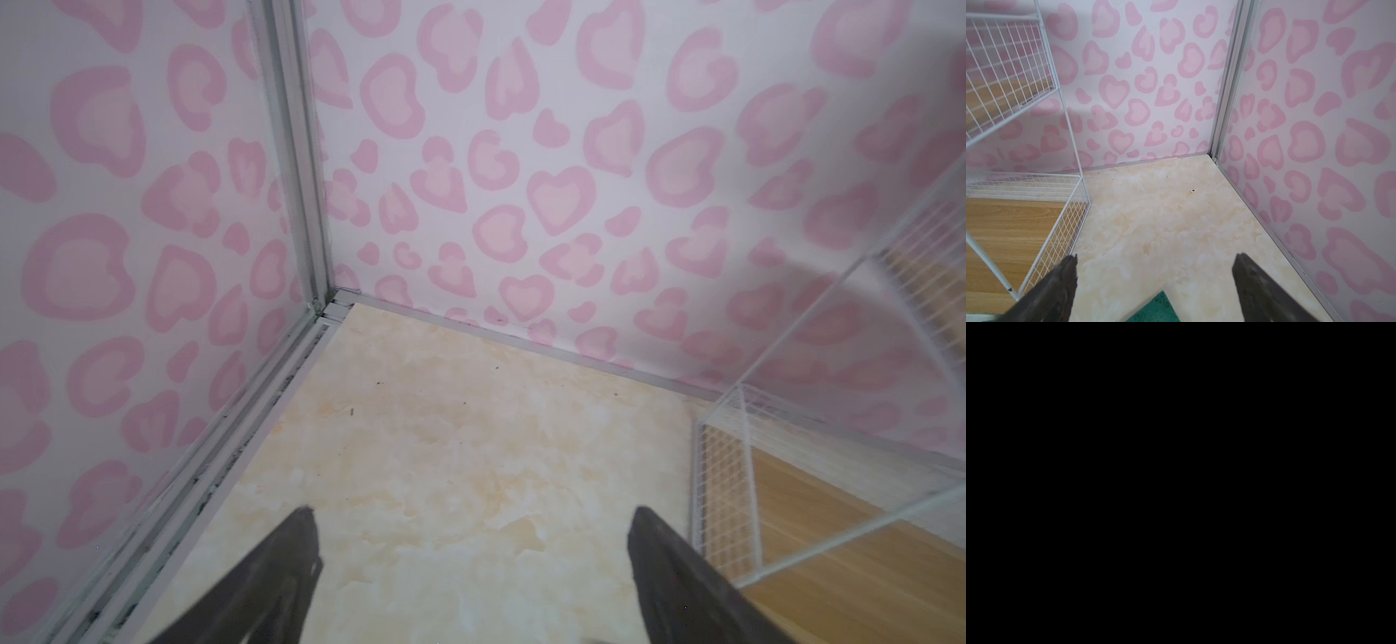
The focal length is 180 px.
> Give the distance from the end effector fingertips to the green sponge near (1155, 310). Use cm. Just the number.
20.5
